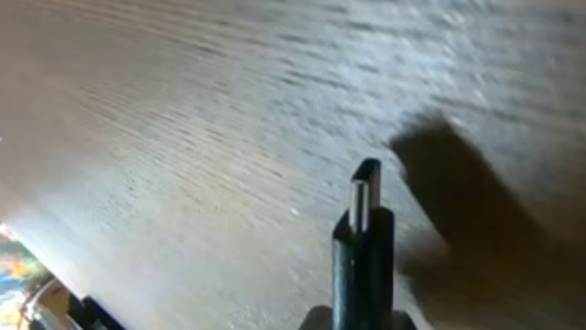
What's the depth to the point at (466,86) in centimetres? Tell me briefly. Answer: Maybe 5.9 cm.
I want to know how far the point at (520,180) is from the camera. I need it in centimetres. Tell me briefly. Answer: Depth: 6.1 cm.
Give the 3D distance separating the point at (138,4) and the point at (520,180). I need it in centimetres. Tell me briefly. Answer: ~7.3 cm
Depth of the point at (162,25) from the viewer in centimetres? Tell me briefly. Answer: Around 10.4 cm.
